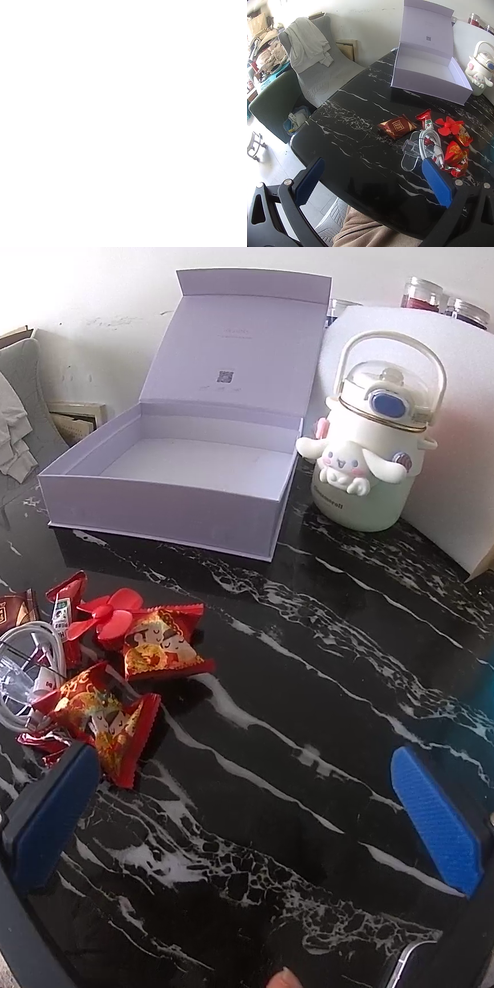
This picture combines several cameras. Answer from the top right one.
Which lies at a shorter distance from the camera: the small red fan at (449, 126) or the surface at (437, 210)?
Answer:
The surface at (437, 210)
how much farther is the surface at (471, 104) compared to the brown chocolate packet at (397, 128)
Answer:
5 centimeters
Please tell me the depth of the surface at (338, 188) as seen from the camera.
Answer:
17 centimeters
